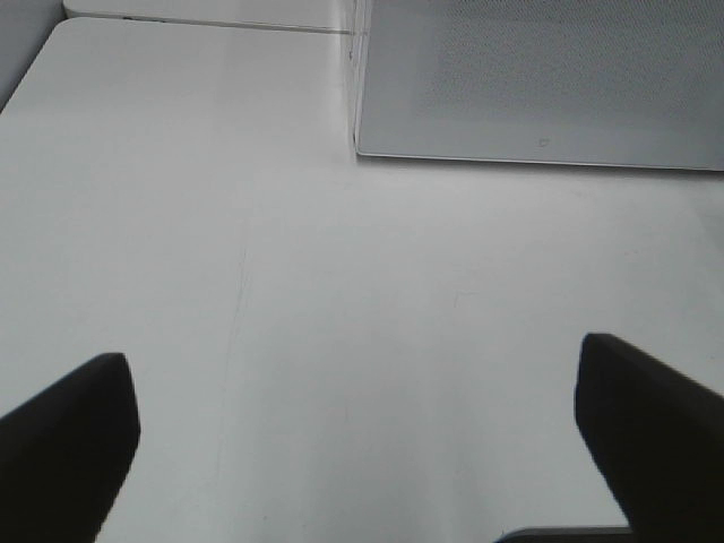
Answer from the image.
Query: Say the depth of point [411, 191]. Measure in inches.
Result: 20.9 in
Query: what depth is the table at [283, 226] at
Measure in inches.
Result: 19.3 in
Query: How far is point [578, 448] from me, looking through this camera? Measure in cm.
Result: 38.1 cm
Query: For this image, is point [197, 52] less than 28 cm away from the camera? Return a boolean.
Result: false
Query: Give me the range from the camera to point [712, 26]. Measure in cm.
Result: 44.4 cm
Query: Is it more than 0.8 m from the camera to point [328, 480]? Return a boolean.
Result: false
